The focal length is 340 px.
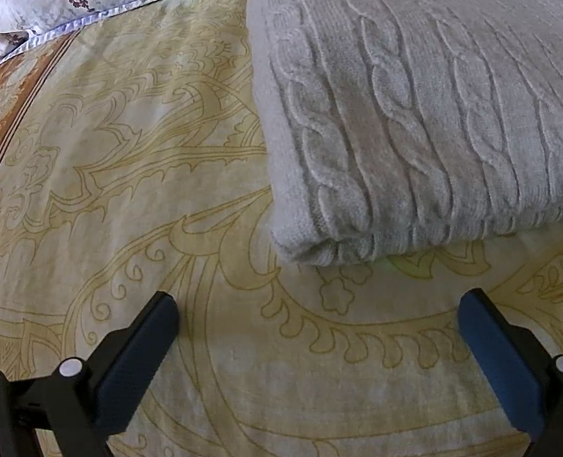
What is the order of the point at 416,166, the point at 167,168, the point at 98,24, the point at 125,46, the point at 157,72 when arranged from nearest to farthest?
the point at 416,166 < the point at 167,168 < the point at 157,72 < the point at 125,46 < the point at 98,24

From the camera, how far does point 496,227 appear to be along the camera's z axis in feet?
0.346

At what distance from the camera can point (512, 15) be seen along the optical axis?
11.1cm

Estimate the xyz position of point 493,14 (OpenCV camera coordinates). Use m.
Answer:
(0.093, -0.096, 0.106)

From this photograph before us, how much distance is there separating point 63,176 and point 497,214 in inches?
7.97

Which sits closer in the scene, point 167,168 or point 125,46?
point 167,168

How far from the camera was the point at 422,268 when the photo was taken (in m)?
0.116

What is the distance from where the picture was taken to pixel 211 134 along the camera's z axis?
156 millimetres

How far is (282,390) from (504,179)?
9.9cm

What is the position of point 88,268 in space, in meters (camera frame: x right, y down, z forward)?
(-0.084, 0.018, 0.130)

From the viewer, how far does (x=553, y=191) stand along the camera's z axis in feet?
0.293

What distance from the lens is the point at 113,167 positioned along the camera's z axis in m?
0.155

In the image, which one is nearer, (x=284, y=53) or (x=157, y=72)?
(x=284, y=53)

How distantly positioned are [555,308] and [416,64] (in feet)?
0.358

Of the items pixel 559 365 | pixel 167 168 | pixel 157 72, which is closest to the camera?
pixel 559 365

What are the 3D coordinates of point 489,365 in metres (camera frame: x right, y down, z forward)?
(0.059, 0.041, 0.079)

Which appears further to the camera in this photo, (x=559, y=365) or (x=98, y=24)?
(x=98, y=24)

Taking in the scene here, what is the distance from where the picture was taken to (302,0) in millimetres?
109

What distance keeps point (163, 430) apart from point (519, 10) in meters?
0.248

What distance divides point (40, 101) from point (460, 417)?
0.314 meters

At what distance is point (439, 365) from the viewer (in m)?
0.097

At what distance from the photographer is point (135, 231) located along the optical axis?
0.135 metres

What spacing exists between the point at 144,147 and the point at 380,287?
0.424 ft
